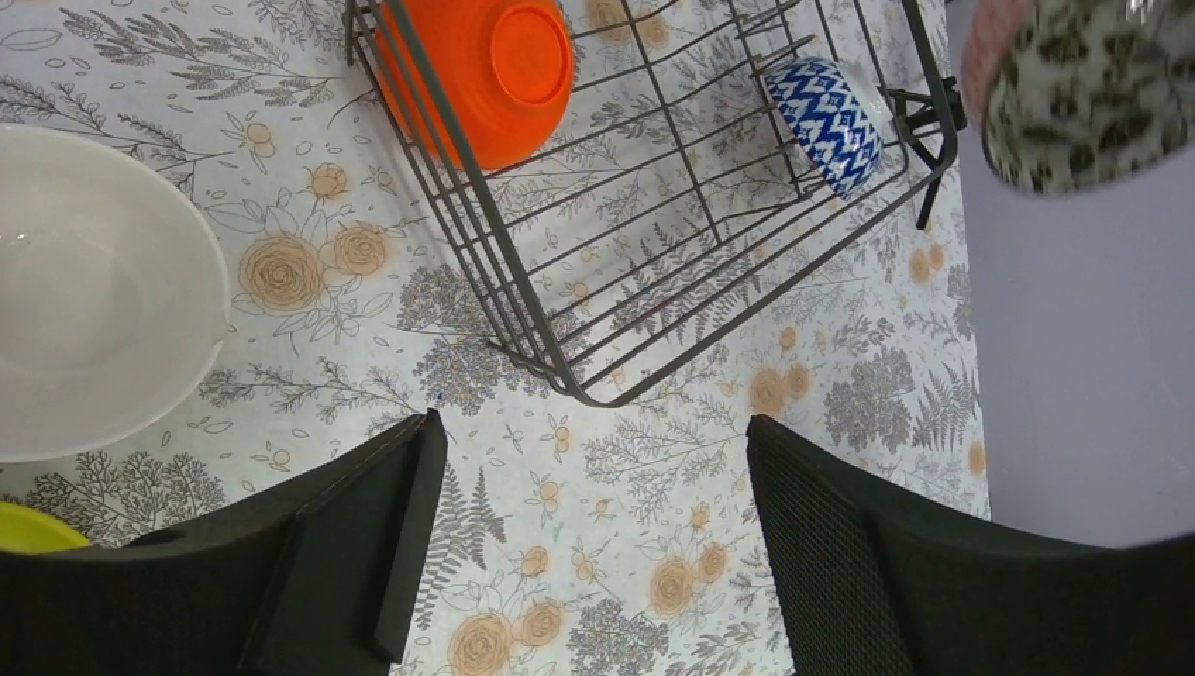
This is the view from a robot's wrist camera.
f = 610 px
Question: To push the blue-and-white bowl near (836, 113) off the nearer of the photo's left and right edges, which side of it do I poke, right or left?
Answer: left

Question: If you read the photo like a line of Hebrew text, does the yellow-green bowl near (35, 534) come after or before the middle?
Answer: after

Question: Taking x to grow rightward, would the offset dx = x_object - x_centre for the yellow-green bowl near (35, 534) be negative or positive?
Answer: negative

